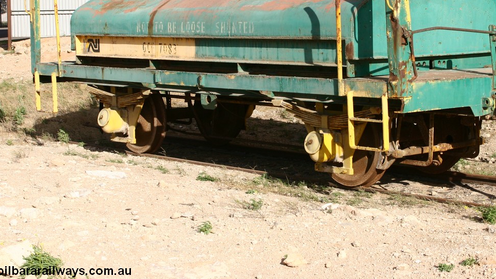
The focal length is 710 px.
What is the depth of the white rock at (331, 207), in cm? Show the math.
Edge pixels: (322, 209), (338, 203)
True size ≈ 16.6 cm
Apparent size = √((338 - 322)² + (209 - 203)²) = 17 px
Depth = focal length · true size / apparent size = 710 · 16.6 / 17 = 693.3 cm
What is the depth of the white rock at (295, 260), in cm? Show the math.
Edge pixels: (281, 261), (307, 261)
True size ≈ 19.2 cm
Apparent size = 307 - 281 = 26 px
Depth = focal length · true size / apparent size = 710 · 19.2 / 26 = 524.3 cm
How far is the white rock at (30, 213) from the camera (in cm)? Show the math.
Edge pixels: (19, 214), (38, 213)
True size ≈ 17.0 cm
Apparent size = √((38 - 19)² + (214 - 213)²) = 19 px
Depth = focal length · true size / apparent size = 710 · 17.0 / 19 = 635.3 cm
